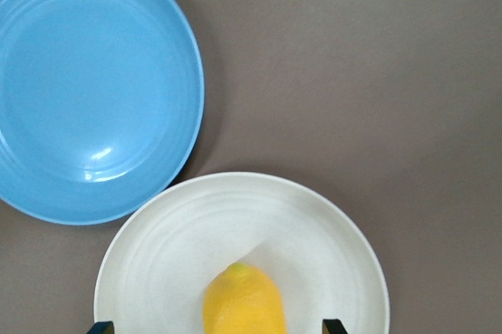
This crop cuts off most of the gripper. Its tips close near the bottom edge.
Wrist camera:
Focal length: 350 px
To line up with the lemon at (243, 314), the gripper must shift right.
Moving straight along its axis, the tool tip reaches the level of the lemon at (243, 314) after 2.5in.
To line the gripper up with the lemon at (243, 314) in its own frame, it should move 0.5in right and 0.9in down.
